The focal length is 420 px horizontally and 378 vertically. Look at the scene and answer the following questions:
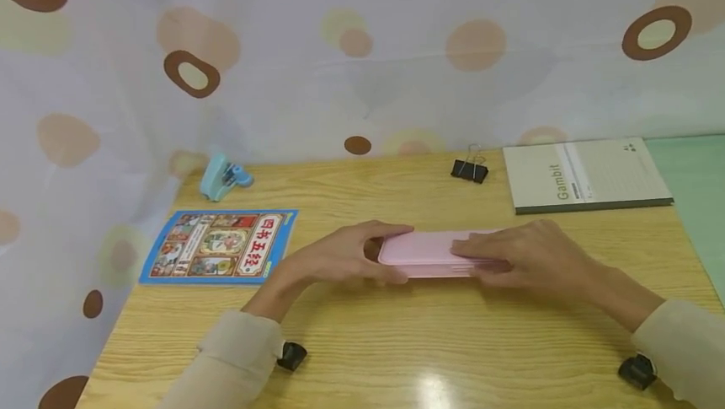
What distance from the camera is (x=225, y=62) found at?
0.579m

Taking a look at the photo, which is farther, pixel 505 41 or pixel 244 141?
pixel 244 141

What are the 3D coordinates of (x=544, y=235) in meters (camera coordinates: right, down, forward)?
(0.186, 0.035, 0.410)

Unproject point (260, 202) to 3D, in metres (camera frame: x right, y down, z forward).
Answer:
(-0.164, -0.002, 0.698)

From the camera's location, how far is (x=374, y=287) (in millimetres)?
540

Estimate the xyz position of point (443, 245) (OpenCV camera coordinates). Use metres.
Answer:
(0.101, 0.056, 0.506)

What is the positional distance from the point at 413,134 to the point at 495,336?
356mm

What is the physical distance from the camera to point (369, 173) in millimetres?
685

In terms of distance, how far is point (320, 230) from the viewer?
625 millimetres

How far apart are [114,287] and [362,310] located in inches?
15.51

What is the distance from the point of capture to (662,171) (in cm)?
54.9

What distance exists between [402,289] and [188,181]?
436mm

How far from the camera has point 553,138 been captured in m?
0.626

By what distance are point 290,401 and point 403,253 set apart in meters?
0.225

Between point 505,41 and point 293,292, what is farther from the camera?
point 505,41

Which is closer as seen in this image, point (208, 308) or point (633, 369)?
point (633, 369)

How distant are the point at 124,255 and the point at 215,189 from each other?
0.174 meters

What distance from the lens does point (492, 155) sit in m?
0.644

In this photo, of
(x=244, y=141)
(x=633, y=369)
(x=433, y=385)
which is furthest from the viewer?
(x=244, y=141)

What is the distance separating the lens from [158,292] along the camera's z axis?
1.999 feet

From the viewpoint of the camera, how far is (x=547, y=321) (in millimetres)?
460

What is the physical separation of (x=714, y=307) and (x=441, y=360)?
0.309 meters

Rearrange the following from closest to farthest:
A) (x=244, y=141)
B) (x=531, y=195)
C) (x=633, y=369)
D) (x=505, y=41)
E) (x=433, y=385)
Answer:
(x=633, y=369)
(x=433, y=385)
(x=505, y=41)
(x=531, y=195)
(x=244, y=141)
